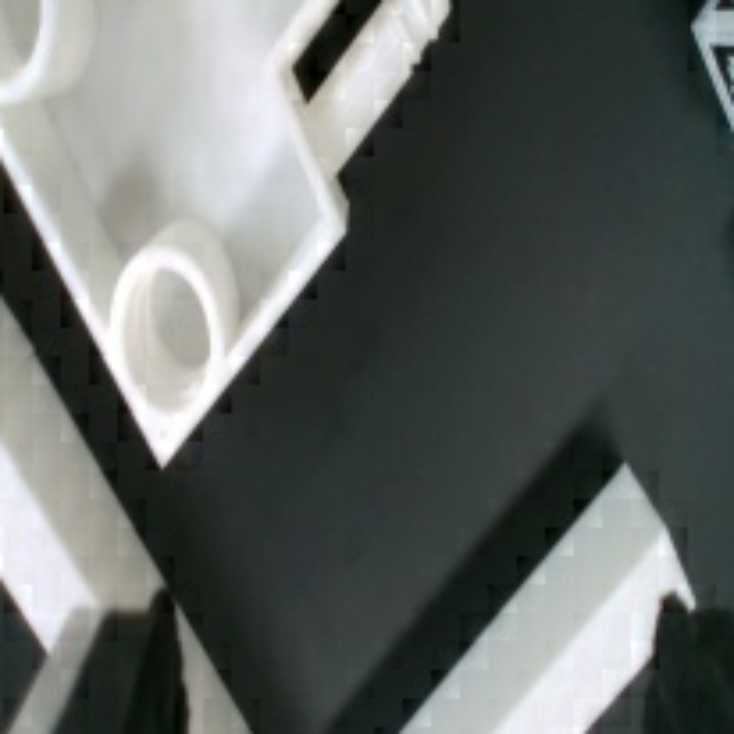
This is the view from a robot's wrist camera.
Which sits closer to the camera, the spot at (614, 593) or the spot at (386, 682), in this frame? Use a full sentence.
Comparing the spot at (614, 593) with the spot at (386, 682), the nearer to the camera is the spot at (614, 593).
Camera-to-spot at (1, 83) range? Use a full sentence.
From the viewpoint of this photo, the spot at (1, 83) is 15.7 centimetres away.
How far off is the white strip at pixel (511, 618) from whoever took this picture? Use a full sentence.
Along the camera's viewing axis, the white strip at pixel (511, 618) is 21.1 centimetres out.
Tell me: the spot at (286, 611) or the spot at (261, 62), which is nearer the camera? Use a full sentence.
Looking at the spot at (286, 611) and the spot at (261, 62), the camera sits closer to the spot at (261, 62).
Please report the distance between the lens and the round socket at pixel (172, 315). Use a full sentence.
From the viewpoint of this photo, the round socket at pixel (172, 315) is 19.3 centimetres away.
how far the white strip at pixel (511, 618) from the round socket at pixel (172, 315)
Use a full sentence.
The direct distance between the white strip at pixel (511, 618) and the round socket at pixel (172, 315) works out to 13.7 centimetres.
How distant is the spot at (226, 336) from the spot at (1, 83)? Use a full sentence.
The real-world distance between the spot at (1, 83) and the spot at (226, 336) is approximately 7.1 centimetres.
